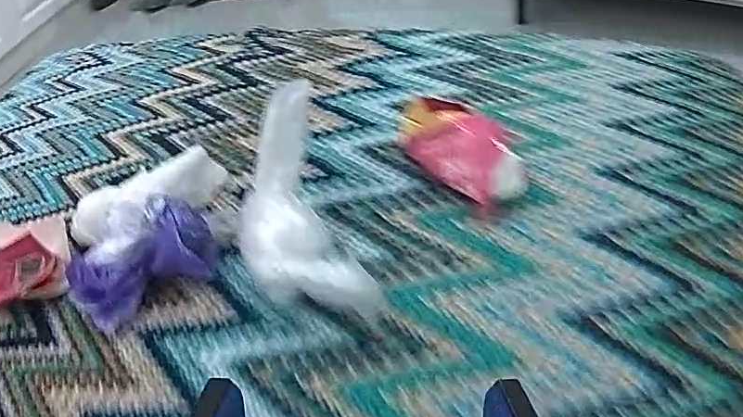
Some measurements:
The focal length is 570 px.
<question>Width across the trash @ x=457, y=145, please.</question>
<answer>34 mm</answer>
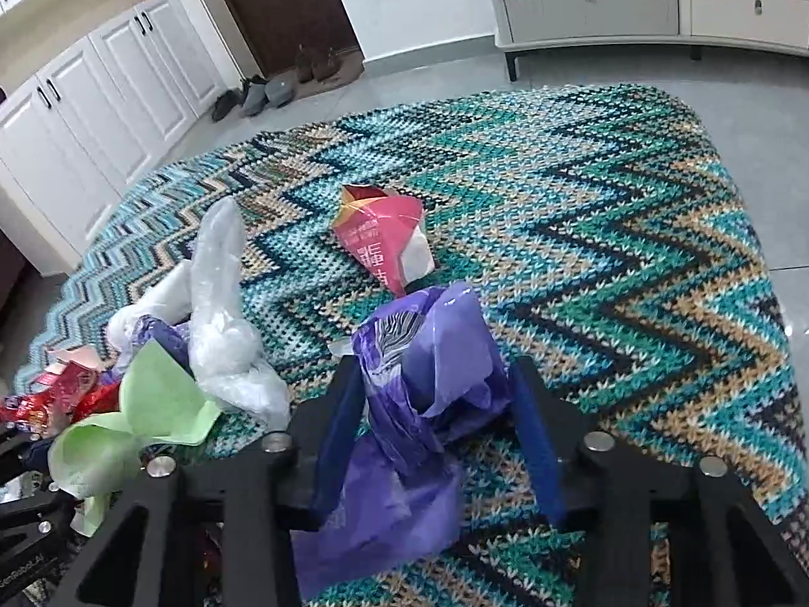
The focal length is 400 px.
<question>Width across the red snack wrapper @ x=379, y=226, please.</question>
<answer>36 mm</answer>
